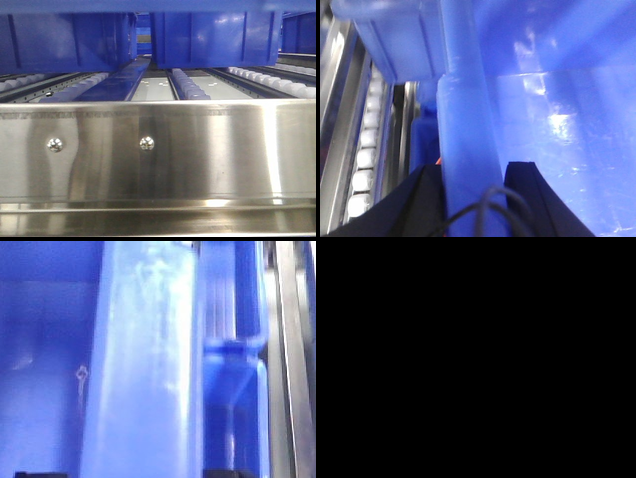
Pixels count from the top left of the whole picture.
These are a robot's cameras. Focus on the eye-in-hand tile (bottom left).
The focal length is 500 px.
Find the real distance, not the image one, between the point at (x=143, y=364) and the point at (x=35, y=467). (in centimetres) ~17.0 cm
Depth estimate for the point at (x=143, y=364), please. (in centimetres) ~11.1 cm
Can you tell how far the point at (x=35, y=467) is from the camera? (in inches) ~10.2 in
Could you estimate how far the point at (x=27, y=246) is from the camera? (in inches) ~10.9 in
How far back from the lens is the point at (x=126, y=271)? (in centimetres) ~12.2 cm
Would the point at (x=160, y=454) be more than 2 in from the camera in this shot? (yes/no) yes
